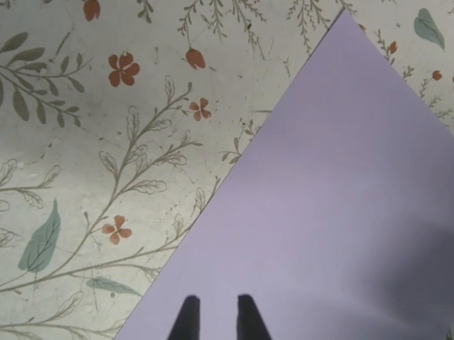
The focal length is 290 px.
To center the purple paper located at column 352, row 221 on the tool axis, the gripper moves 9.1 cm to the right and 4.5 cm down.
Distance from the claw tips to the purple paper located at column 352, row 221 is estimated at 13.7 cm.
